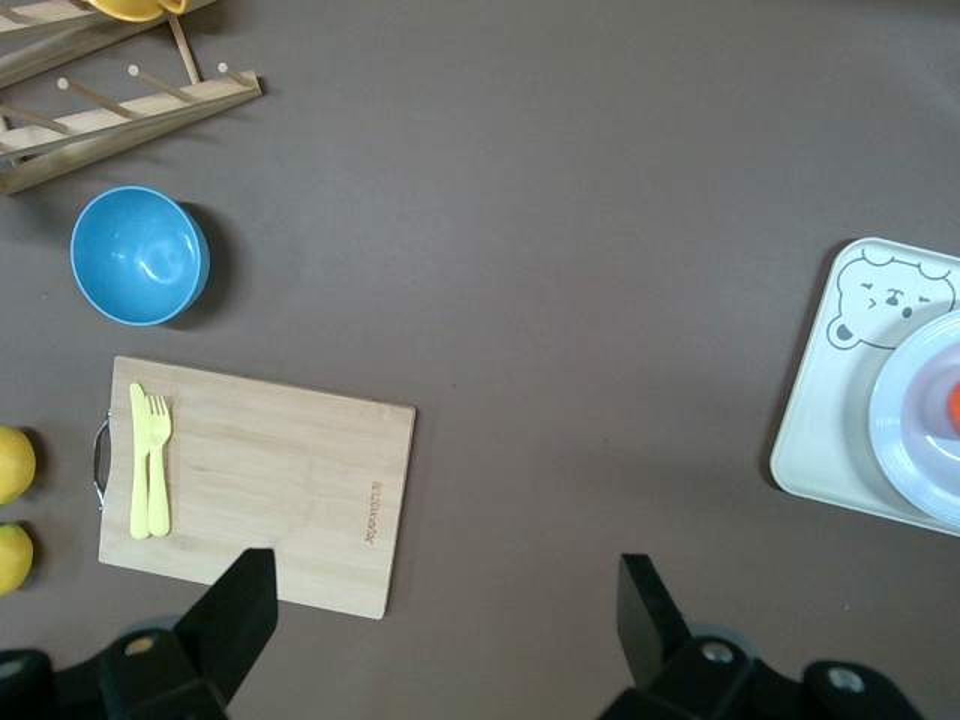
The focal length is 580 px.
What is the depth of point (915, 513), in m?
0.592
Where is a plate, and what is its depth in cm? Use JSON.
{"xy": [915, 438], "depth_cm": 58.4}
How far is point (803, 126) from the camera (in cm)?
56.0
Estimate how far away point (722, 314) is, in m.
0.585
